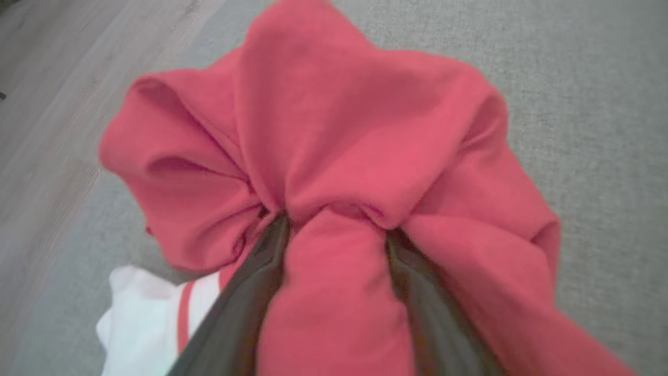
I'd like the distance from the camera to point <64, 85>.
74.9 cm
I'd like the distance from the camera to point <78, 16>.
85.2 cm
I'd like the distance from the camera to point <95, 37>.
79.9 cm
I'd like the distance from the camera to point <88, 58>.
77.1 cm
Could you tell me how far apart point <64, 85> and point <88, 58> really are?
11.3 cm
